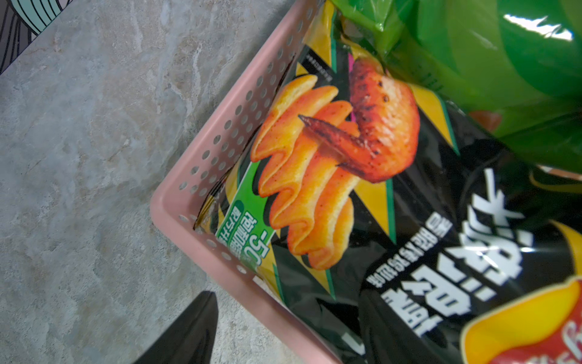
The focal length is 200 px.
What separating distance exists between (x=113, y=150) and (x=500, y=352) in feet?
1.187

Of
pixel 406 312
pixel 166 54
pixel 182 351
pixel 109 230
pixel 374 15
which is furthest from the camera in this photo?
pixel 166 54

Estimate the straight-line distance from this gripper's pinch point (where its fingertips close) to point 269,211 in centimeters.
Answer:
4.0

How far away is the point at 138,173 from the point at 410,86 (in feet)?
0.926

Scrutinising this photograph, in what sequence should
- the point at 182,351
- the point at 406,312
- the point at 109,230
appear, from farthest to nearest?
the point at 109,230
the point at 406,312
the point at 182,351

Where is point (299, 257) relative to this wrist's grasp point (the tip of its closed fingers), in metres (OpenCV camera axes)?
(0.006, -0.017, 0.006)

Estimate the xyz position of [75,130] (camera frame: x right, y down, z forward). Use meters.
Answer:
(-0.270, -0.065, 0.259)

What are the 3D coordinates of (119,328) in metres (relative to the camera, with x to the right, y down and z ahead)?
(-0.181, 0.145, 0.220)

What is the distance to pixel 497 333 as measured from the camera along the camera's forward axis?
8.5cm

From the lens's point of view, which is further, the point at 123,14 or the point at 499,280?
the point at 123,14

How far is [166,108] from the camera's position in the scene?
0.254 meters

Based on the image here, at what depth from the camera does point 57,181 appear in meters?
0.250

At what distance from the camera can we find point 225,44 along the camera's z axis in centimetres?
26.2

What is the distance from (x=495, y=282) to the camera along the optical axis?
8.4 centimetres

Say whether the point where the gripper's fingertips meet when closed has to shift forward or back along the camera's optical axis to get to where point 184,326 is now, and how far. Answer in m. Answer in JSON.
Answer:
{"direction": "back", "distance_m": 0.024}

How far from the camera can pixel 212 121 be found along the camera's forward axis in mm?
157

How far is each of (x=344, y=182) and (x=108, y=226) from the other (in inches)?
10.92

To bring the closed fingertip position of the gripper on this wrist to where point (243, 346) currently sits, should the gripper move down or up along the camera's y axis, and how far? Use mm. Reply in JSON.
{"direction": "down", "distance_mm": 103}

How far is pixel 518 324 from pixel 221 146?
0.197 m

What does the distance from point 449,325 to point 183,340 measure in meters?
0.111

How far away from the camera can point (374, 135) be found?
10.1 cm

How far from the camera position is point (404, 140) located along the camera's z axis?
0.099m

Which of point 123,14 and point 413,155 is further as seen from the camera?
point 123,14

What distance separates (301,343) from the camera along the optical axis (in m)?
0.132

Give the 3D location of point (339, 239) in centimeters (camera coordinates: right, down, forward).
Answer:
(2.4, 2.4, 9.5)

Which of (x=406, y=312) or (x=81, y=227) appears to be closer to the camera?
(x=406, y=312)

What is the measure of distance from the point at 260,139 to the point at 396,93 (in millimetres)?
75
